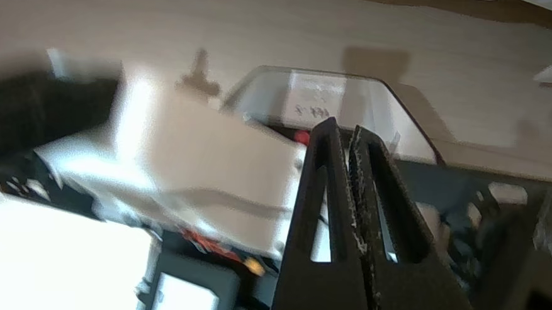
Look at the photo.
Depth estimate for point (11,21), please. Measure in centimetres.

Around 154.9 centimetres

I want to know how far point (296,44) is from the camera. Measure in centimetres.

Around 106.2 centimetres

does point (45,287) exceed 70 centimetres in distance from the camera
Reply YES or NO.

YES

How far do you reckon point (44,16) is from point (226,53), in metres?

Around 0.761 metres

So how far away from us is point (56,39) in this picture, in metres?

Around 1.441 metres

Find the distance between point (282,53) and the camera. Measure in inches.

Around 42.3 inches

